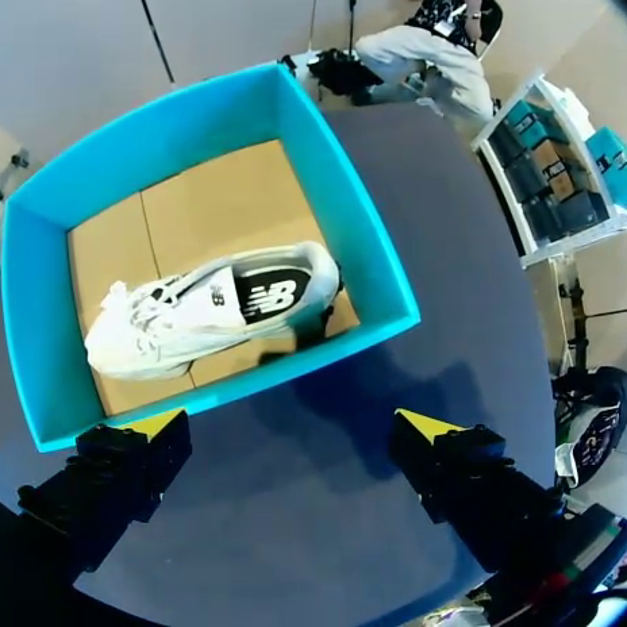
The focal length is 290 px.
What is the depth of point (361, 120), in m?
0.377
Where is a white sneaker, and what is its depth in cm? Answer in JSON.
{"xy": [166, 323], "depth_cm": 23.5}
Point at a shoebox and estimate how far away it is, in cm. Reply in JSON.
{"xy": [196, 154], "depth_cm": 32.5}
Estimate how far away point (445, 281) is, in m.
0.347
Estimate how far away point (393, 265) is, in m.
0.200
